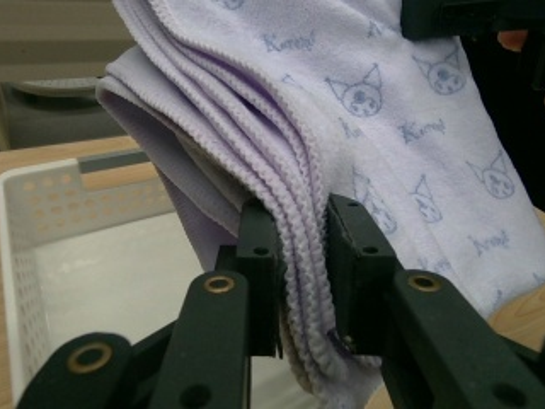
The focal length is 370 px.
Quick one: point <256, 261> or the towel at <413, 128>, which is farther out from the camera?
the towel at <413, 128>
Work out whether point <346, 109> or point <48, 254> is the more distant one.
point <48, 254>
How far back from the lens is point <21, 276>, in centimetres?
~25.5 cm
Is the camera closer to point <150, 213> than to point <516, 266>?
no
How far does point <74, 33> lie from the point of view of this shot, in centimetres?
~121.3 cm
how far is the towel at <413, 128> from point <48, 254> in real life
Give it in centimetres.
~33.7 cm
